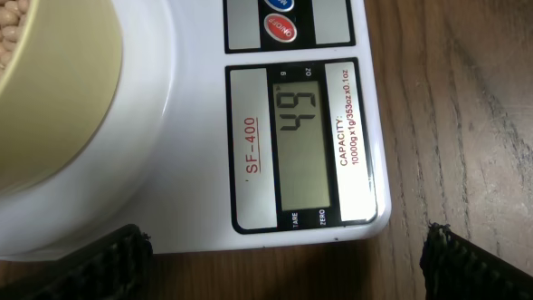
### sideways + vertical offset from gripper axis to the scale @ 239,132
It's 1.9 centimetres to the left and 2.4 centimetres up.

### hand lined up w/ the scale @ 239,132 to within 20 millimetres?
no

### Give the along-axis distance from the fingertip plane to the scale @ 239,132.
3.7 centimetres or so.

